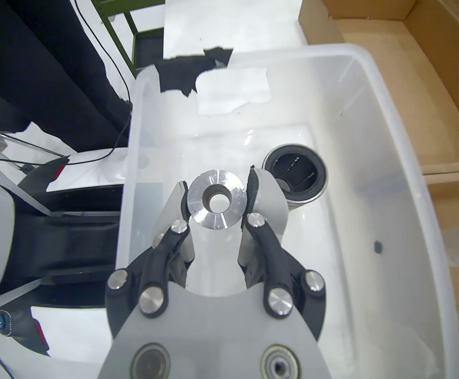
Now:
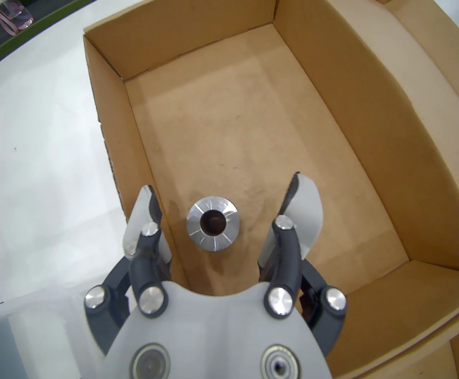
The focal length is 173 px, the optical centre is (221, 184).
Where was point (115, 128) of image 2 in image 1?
[326, 27]
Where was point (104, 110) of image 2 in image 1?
[325, 14]
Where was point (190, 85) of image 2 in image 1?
[348, 35]
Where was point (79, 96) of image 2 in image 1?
[260, 22]
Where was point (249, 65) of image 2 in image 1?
[388, 36]
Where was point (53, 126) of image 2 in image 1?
[237, 33]
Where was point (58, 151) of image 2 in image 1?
[241, 48]
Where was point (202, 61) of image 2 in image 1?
[356, 25]
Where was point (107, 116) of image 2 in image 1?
[326, 18]
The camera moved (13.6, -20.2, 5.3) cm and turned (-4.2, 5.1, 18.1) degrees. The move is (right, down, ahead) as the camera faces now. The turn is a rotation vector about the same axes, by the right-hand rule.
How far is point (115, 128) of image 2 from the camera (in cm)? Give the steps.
In image 1: (326, 27)
Lens distortion: too large to triangulate
Depth ≈ 14.2 cm
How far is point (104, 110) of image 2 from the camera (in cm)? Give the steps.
In image 1: (325, 14)
Lens distortion: too large to triangulate
Depth ≈ 13.6 cm
